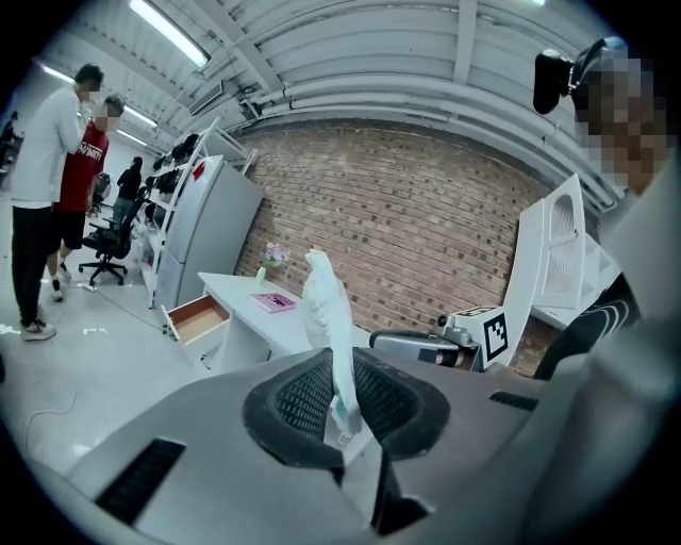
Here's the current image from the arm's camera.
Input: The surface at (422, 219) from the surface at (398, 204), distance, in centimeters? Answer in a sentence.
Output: The segment joining the surface at (422, 219) and the surface at (398, 204) has a length of 21.8 centimeters.
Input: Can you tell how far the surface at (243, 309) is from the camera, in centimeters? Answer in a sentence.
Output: The depth of the surface at (243, 309) is 70.3 centimeters.
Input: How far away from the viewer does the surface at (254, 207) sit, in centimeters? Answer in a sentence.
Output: From the lens, the surface at (254, 207) is about 141.9 centimeters away.
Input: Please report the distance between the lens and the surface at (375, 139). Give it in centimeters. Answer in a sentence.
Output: The distance between the lens and the surface at (375, 139) is 126.2 centimeters.
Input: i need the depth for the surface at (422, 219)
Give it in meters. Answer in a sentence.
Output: The surface at (422, 219) has a depth from the camera of 1.088 meters.
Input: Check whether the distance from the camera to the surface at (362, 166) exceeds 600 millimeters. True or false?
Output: True
